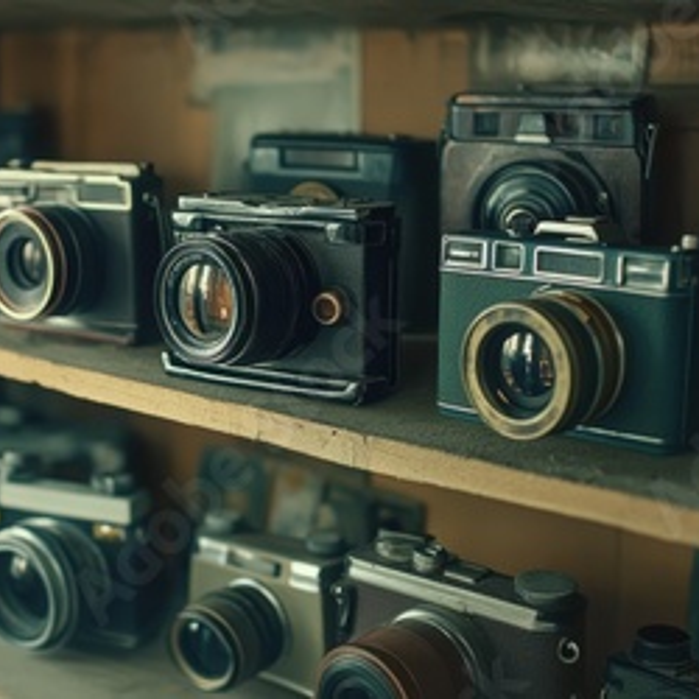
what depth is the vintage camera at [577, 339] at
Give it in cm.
About 84.5 cm.

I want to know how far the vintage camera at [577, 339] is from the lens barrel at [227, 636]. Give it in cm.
About 30.9 cm.

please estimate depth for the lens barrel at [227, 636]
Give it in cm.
About 105.9 cm.

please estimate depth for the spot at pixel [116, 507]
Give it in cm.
About 114.3 cm.

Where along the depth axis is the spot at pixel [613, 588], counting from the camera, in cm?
About 107.2 cm.

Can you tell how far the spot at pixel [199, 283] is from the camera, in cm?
About 95.1 cm.

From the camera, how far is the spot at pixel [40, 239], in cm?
About 102.9 cm.

